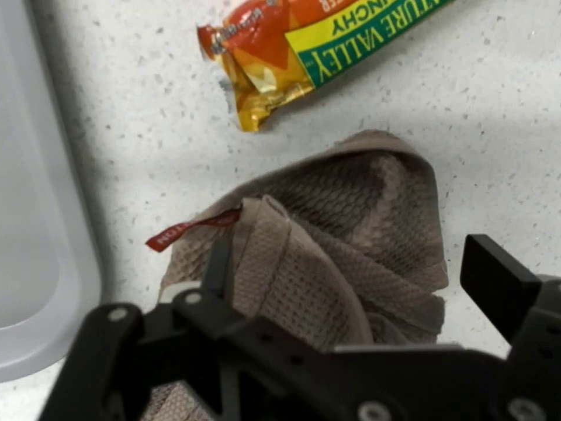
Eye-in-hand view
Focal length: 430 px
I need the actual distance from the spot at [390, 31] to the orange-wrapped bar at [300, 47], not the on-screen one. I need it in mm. 35
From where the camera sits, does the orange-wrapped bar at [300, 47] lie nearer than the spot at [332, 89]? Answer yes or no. Yes.
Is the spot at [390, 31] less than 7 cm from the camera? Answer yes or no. No.
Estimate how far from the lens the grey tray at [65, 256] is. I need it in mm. 188
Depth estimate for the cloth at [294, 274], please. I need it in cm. 17.0
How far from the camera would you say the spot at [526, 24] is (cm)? 19.7
